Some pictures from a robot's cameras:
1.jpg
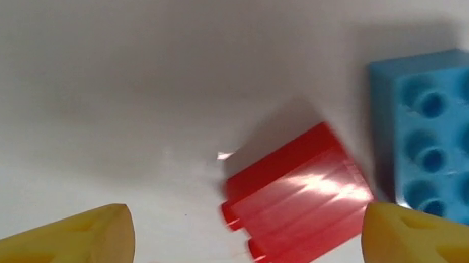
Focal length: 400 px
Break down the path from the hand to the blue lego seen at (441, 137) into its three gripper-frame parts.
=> Right 2.1 inches; up 0.3 inches; forward 0.9 inches
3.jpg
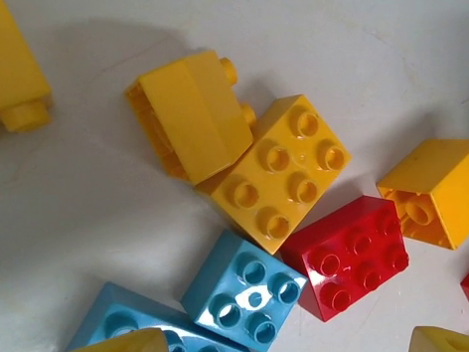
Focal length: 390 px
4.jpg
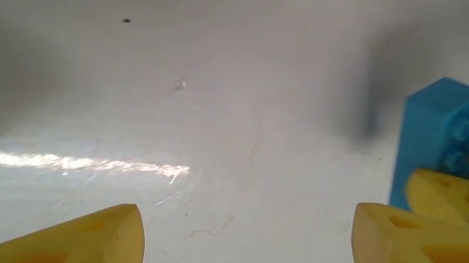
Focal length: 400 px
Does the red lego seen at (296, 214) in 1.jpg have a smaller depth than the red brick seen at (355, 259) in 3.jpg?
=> Yes
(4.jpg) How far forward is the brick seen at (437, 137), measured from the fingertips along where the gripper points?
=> 2.6 inches
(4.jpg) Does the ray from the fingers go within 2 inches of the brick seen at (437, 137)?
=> No
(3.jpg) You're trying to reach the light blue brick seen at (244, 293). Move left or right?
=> Left
